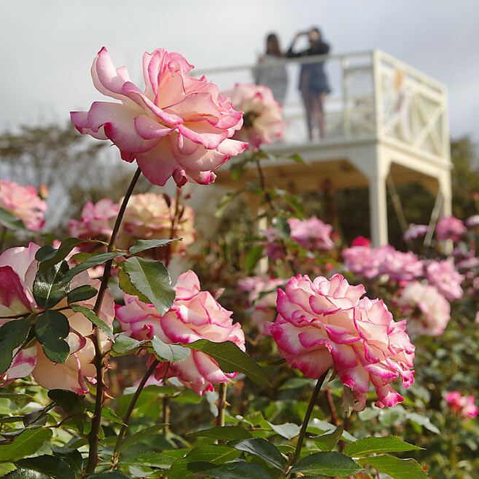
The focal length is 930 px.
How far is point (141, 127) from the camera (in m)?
0.63
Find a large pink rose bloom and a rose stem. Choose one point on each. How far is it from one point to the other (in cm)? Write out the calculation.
Large pink rose bloom: pixel (162, 119), depth ≈ 63.1 cm
Rose stem: pixel (96, 336), depth ≈ 65.9 cm
Gap in the image plane ≈ 15.7 cm
Depth gap = 65.9 - 63.1 = 2.8 cm
Distance = √(gap in the image plane² + depth gap²) = √(15.7² + 2.8²) = 15.9 cm
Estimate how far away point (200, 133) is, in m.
0.64
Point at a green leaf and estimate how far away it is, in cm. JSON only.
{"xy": [231, 359], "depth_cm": 65.3}
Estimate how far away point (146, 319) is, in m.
0.72
